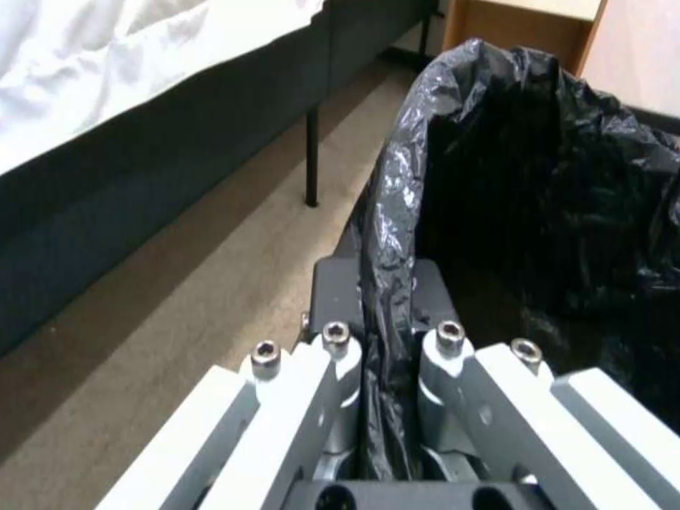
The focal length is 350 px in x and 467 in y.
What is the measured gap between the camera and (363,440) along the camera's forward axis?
0.094 m

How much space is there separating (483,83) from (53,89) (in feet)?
0.820

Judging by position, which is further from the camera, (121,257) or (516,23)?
(516,23)

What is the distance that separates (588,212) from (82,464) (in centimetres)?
52.7

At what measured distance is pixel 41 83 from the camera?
8.21 inches

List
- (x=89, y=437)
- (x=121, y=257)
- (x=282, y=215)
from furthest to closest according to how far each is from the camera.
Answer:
(x=282, y=215), (x=89, y=437), (x=121, y=257)

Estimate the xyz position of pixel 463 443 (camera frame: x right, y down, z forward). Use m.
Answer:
(0.031, 0.036, 0.089)

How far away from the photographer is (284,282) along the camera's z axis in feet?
2.042

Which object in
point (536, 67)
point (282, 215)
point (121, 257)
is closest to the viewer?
point (536, 67)

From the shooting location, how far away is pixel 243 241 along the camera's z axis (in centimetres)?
68.4

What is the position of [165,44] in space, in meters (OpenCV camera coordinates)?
(-0.136, -0.123, 0.269)

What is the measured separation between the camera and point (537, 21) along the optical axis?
1.159 m

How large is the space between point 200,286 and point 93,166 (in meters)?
0.335

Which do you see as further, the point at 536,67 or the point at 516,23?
the point at 516,23

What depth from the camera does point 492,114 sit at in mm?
163

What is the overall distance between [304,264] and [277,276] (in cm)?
5.6

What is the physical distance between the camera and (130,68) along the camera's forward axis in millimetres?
251

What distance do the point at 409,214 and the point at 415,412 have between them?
4.5 cm

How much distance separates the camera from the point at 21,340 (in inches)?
10.46

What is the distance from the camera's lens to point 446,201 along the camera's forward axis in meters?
0.181

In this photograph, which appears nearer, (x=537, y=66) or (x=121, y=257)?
(x=537, y=66)

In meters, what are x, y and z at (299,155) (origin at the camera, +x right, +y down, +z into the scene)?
(-0.109, -0.197, 0.927)

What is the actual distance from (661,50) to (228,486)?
5.431 ft
